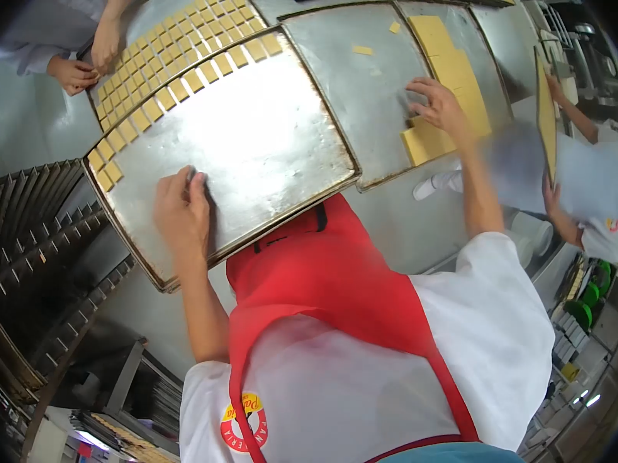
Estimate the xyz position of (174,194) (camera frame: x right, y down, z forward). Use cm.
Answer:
(-18.4, -5.3, 28.7)

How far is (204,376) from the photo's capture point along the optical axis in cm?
25.8

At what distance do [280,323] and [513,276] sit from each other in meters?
0.29

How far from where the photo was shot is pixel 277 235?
0.49 m

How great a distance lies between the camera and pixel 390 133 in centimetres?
49.0

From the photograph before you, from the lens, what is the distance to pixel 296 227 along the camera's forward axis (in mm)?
520

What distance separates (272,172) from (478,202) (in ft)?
1.24

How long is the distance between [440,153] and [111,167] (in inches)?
27.74

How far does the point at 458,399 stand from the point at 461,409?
11mm

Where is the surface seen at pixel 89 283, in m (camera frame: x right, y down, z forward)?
(-1.572, 0.356, 1.125)

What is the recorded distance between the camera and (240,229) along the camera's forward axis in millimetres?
401

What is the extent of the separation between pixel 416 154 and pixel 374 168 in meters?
0.11

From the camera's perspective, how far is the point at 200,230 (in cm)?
30.5

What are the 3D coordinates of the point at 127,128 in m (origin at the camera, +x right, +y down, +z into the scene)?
(-0.311, -0.182, 0.291)

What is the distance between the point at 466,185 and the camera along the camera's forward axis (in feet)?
1.20

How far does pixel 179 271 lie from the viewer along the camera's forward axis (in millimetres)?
328

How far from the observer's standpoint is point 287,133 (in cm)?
37.8
